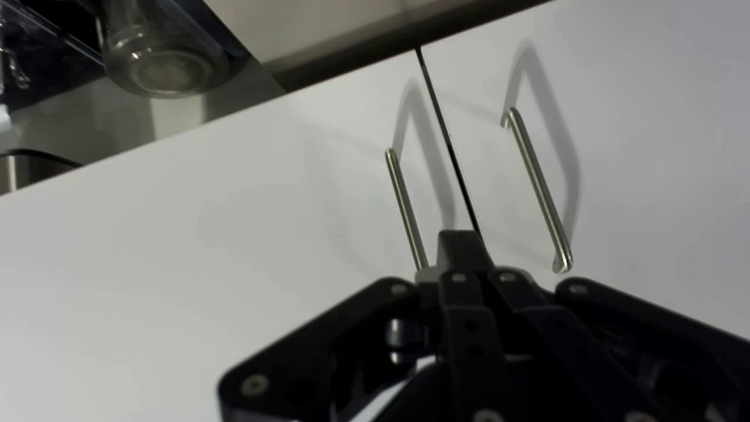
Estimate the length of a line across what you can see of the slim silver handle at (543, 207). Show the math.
True span: about 11.0 cm
Opposite edges: (508, 108), (566, 271)
Span in the image = sqrt((566 - 508)^2 + (271 - 108)^2) = 173 px
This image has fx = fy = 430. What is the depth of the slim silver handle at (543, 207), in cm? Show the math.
Distance = focal length * true span / span in the image = 430 * 11.0 / 173 = 27.3 cm
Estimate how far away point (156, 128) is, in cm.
71.4
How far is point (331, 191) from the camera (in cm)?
30.4
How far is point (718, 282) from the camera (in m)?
0.252
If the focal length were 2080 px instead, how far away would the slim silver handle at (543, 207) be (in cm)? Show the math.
Distance = focal length * true span / span in the image = 2080 * 11.0 / 173 = 132.3 cm
